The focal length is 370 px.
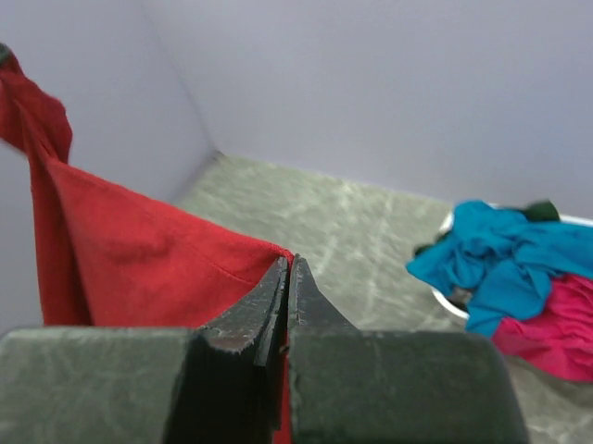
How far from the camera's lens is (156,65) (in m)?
0.90

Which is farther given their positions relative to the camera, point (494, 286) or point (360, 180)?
point (360, 180)

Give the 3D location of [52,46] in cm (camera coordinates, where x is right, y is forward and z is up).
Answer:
(-48.9, 70.0, 33.8)

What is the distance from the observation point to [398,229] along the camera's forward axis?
31.10 inches

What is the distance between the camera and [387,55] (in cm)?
63.0

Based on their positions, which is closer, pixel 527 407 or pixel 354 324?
pixel 527 407

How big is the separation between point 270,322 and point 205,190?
0.98 m

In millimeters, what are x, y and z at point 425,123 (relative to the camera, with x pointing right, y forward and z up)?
(232, 692, 185)

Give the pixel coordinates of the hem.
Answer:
(274, 250)

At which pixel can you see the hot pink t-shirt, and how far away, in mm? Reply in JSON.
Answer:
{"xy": [556, 324], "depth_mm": 514}

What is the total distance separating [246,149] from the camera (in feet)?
3.47

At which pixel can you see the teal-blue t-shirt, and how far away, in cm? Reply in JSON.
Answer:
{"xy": [500, 264], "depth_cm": 53.5}

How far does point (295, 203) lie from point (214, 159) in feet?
1.14

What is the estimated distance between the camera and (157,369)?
0.104 feet

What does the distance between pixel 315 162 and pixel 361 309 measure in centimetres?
41.6

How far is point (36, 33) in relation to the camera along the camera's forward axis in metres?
0.67

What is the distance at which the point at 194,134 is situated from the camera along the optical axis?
1059 millimetres

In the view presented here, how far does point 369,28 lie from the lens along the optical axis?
1.999 feet

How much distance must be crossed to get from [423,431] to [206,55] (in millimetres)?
950

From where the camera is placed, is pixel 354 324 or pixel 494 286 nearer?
pixel 494 286
